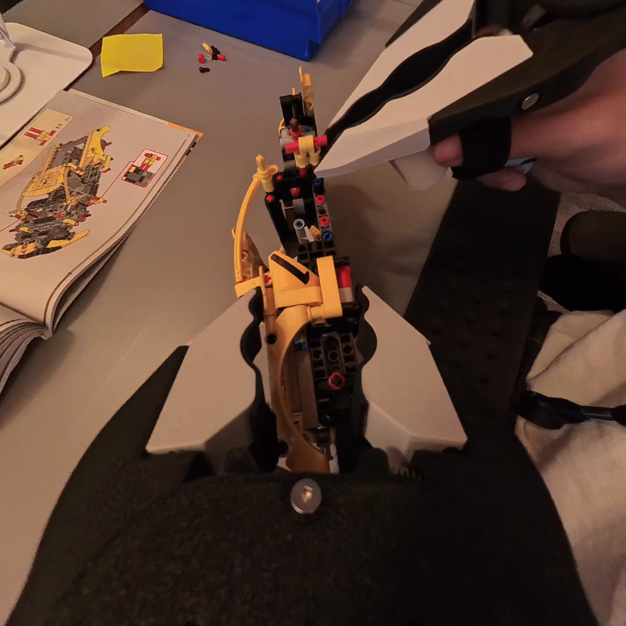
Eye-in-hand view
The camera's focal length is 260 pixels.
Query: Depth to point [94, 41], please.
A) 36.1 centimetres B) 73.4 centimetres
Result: A)
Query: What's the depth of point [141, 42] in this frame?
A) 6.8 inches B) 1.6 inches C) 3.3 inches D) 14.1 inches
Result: D)
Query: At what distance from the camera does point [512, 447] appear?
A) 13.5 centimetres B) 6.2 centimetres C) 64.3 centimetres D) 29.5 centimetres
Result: B)
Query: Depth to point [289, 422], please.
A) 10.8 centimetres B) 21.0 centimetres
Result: A)
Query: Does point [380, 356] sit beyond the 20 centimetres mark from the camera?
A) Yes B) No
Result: B)
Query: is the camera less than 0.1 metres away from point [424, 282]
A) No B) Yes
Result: A)
